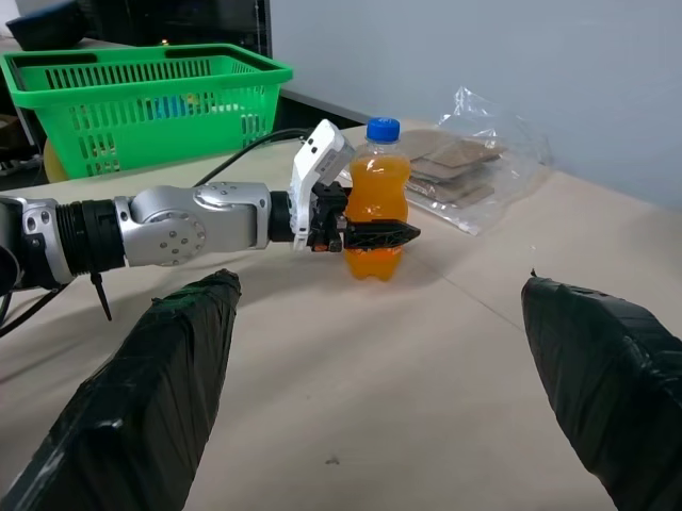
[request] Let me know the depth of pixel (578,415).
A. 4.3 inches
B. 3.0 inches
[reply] B.
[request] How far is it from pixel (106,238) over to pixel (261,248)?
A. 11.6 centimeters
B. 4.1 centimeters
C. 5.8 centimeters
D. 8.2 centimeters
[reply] A.
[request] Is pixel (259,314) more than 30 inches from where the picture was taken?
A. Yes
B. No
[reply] B.
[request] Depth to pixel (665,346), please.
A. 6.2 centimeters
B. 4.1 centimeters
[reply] A.
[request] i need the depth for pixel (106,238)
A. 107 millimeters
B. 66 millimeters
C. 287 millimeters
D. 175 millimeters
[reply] C.
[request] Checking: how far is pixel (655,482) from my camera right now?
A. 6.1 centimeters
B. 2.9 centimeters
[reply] A.
